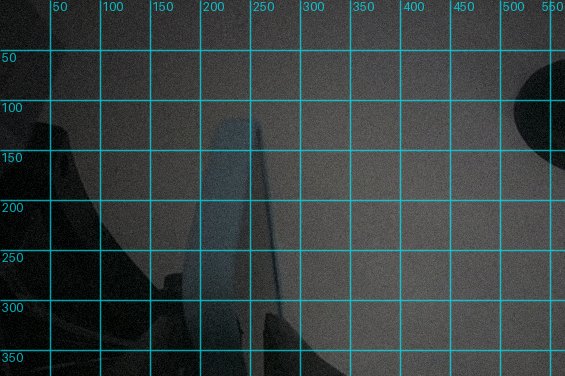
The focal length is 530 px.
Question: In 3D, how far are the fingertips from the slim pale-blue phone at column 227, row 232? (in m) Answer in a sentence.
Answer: The gap between the jaw tips and the slim pale-blue phone at column 227, row 232 is about 0.035 metres.

